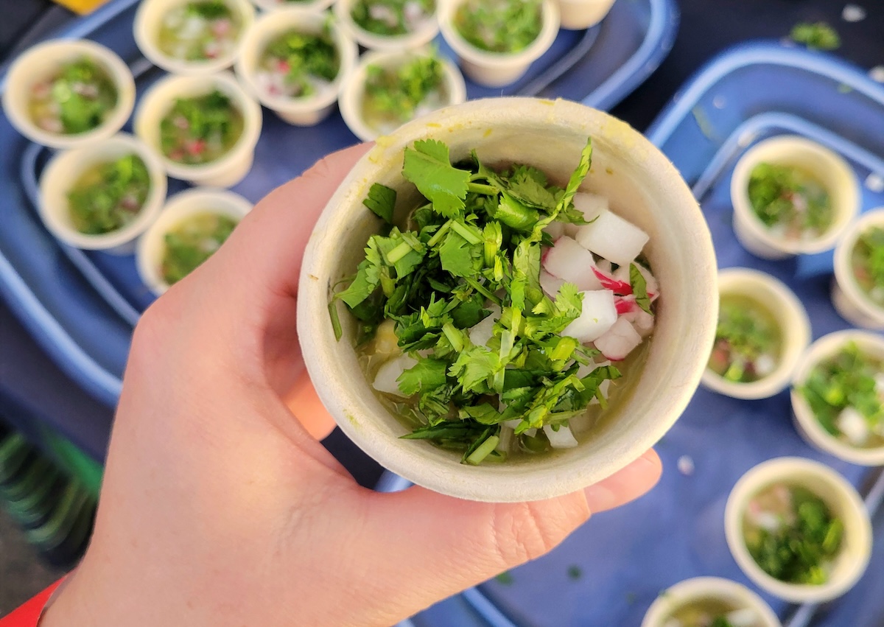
Input: How long is the sliced radish @ (613,238)?
Output: 13 millimeters
Input: What's the z-distance of the green garnish @ (457,294) from the camera?
A) 85 millimeters B) 27 millimeters C) 149 millimeters D) 48 millimeters
Output: C
Input: In this image, is the green garnish @ (457,294) narrower than 100 millimeters?
A) No B) Yes
Output: B
Input: 100 millimeters wide hole, the white paper cup @ (556,158) pass or not
A) No B) Yes
Output: B
